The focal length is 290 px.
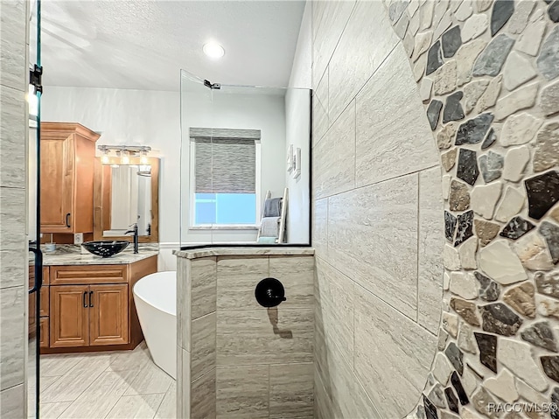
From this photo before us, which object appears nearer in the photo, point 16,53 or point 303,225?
point 16,53

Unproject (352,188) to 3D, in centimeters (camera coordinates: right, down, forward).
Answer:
(26, -7, 101)

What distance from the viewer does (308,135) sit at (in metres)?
1.83

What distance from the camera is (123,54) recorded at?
107 inches

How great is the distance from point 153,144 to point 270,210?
7.43 ft

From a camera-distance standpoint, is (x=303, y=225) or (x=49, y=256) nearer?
(x=303, y=225)

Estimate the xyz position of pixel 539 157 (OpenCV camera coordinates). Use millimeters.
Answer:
(274, -54, 303)

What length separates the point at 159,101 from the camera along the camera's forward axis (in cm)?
350

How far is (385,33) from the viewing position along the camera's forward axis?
72cm

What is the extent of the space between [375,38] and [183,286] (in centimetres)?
135

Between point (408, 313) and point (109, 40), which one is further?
point (109, 40)

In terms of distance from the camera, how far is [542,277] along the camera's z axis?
0.30 meters

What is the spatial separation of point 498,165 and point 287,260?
1.38m

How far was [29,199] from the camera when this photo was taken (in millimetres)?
1169

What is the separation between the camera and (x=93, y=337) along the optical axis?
2.76 meters

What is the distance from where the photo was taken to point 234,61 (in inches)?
108

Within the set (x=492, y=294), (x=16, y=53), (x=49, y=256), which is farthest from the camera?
(x=49, y=256)

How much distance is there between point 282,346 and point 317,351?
21 centimetres

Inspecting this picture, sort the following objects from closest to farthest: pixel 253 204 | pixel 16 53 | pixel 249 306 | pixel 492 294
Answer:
pixel 492 294 → pixel 16 53 → pixel 249 306 → pixel 253 204

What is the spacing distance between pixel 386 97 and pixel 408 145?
181 mm

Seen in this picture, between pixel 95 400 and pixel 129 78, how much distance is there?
120 inches

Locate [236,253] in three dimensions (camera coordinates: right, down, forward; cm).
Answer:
(-24, 24, 161)

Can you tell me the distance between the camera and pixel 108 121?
3.43 meters
